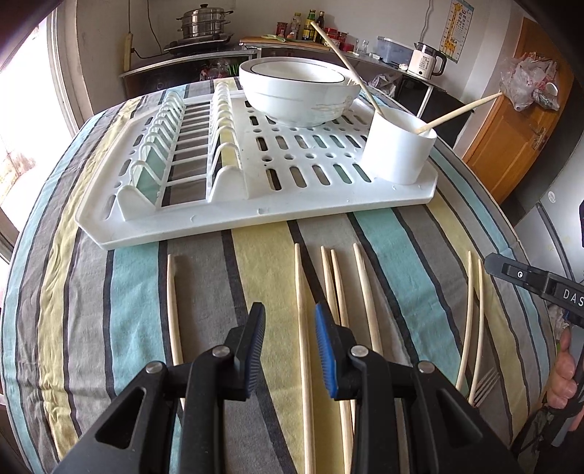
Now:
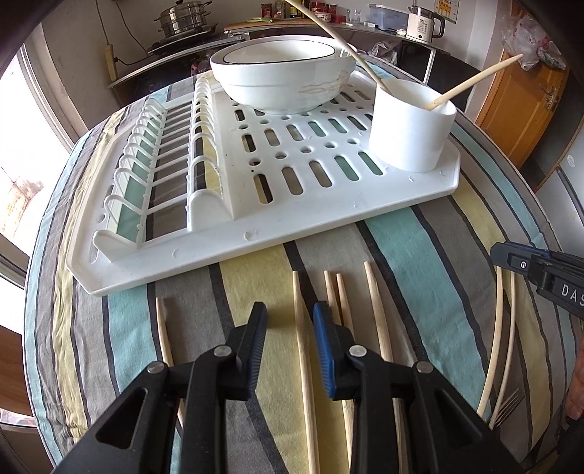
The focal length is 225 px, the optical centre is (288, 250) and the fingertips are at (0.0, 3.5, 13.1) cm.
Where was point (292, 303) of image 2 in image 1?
[294, 269]
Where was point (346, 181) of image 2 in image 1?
[341, 183]
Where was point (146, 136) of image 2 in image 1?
[169, 122]
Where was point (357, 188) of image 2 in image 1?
[350, 189]
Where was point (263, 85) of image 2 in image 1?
[282, 97]
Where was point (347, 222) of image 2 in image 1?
[340, 211]
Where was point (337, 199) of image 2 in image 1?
[334, 194]
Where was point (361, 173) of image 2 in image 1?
[354, 179]
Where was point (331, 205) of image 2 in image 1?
[329, 197]
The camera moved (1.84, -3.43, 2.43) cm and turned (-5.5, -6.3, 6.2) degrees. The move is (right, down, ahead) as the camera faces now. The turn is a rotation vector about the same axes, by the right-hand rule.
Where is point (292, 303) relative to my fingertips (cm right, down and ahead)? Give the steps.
In image 1: (294, 269)
Lens distortion: small
Without the rotation = (294, 269) rotated by (5.5, 6.3, -6.2) degrees = (320, 245)
Parallax in y = 245 - 303 = -58 px
Pixels from centre = 245 - 250 = -5 px
Depth = (focal length × move down - pixels from centre × move ahead) / parallax = (225 × (-3.43) - (-5) × 2.43) / (-58) = (-771.75 - (-12.15)) / (-58) = -759.6 / (-58) = 13.1 cm
Right of the camera = (x - centre x) × depth / focal length = (292 - 288) × 13.1 / 225 = 0.2 cm
Down from the camera = (y - centre y) × depth / focal length = (303 - 250) × 13.1 / 225 = 3.1 cm
Offset = (right, down, depth) - fingertips = (0.2, 3.1, 13.1) - (0.0, 3.5, 13.1) = (0.2, -0.4, 0.0) cm
Between the fingers? yes
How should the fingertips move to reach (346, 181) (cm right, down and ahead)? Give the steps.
In image 1: (341, 183)
Lens distortion: small
Without the rotation = (341, 183) rotated by (5.5, 6.3, -6.2) degrees = (361, 149)
Parallax in y = 149 - 181 = -32 px
Pixels from centre = 149 - 250 = -101 px
Depth = (focal length × move down - pixels from centre × move ahead) / parallax = (225 × (-3.43) - (-101) × 2.43) / (-32) = (-771.75 - (-245.43)) / (-32) = -526.32 / (-32) = 16.4 cm
Right of the camera ≈ 4.5 cm
Down from the camera ≈ -5.4 cm
Offset = (right, down, depth) - fingertips = (4.5, -5.4, 16.4) - (0.0, 3.5, 13.1) = (4.5, -8.9, 3.3) cm
Between the fingers? no
